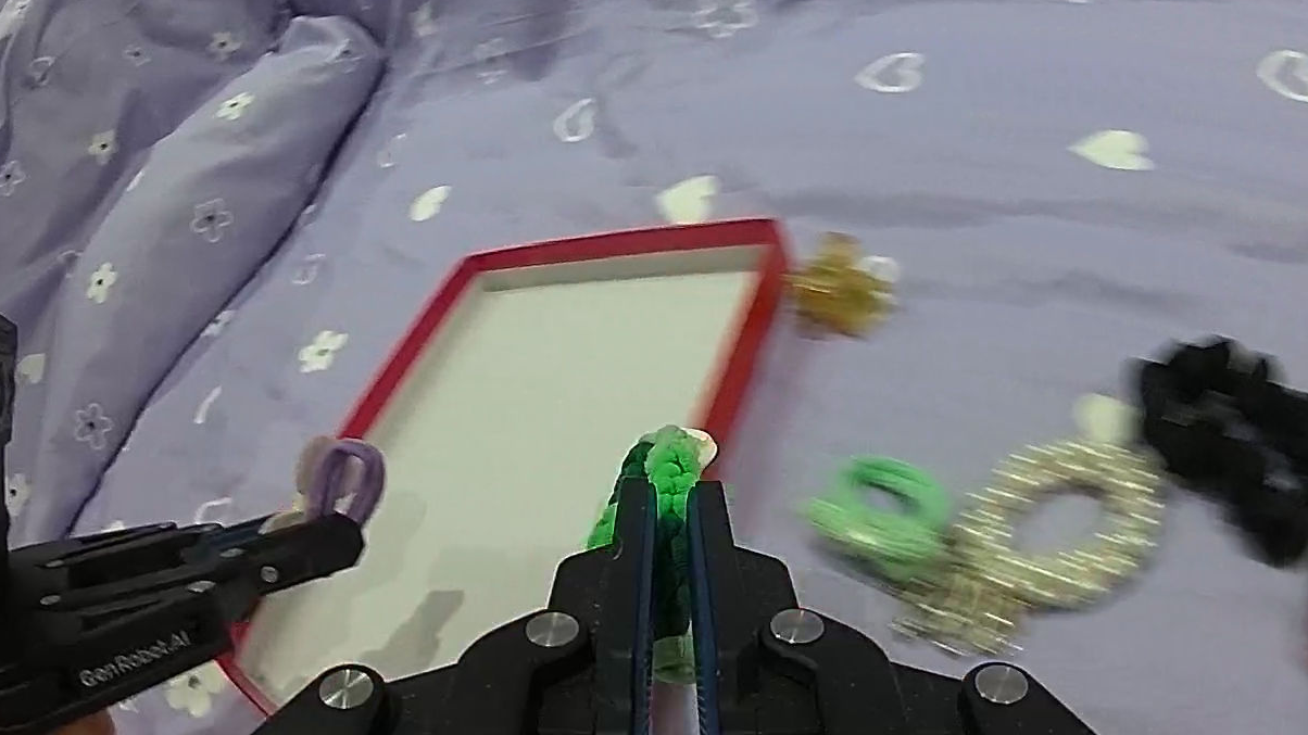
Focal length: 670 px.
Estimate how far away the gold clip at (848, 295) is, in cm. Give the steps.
Physical span ≈ 4.2 cm
Opposite edges: (802, 264), (882, 319)
Span in pixels = √((882 - 802)² + (319 - 264)²) = 97 px
Distance from the camera = focal length × physical span / span in pixels = 670 × 4.2 / 97 = 29.0 cm
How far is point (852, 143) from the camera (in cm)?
34.4
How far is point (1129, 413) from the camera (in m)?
0.186
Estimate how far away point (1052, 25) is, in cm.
31.2
